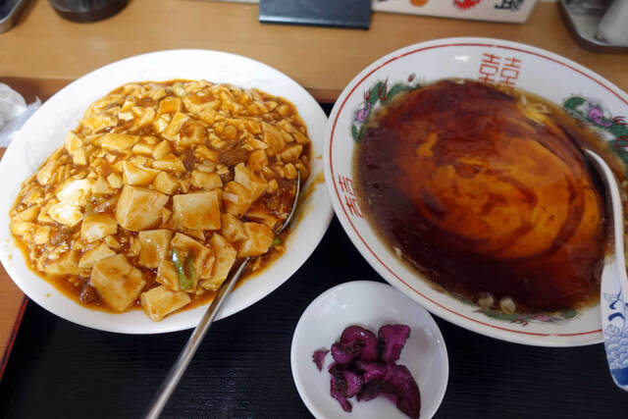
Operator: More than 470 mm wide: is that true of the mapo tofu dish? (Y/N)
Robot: N.
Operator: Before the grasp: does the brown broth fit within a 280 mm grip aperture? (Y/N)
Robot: Y.
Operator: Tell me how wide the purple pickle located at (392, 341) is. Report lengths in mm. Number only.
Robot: 17
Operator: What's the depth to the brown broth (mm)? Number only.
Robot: 309
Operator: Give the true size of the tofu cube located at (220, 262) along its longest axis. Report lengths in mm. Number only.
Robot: 32
